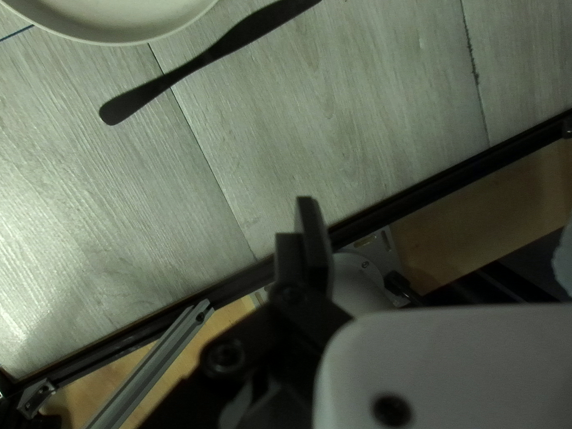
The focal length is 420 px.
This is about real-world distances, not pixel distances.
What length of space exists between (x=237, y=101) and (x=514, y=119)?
332mm

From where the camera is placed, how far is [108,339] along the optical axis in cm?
48.2

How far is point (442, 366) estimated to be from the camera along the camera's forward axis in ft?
0.246

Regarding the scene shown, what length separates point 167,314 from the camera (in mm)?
484

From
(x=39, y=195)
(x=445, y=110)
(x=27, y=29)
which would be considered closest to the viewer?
(x=27, y=29)

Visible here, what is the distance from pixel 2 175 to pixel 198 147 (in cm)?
18.7

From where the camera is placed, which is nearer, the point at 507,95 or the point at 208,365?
the point at 208,365

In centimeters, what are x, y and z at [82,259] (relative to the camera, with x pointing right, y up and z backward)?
(-21.5, -4.8, -44.3)

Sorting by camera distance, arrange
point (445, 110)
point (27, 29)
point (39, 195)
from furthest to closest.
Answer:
point (445, 110), point (39, 195), point (27, 29)

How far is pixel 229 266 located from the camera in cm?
49.3

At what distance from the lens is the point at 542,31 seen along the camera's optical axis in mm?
489

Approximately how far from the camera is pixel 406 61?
45.9 centimetres

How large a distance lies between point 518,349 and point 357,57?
412mm

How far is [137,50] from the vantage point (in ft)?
1.268

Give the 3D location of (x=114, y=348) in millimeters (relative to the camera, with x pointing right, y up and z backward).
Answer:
(-193, -151, -474)

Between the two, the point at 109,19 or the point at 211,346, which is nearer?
the point at 211,346

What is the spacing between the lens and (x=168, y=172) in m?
0.435

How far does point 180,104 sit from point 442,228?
35.2cm

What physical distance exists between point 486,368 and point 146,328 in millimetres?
457

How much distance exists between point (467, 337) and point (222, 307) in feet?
1.417

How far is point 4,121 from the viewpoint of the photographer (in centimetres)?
37.8

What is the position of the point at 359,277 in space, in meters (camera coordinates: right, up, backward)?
(0.080, -0.069, -0.473)
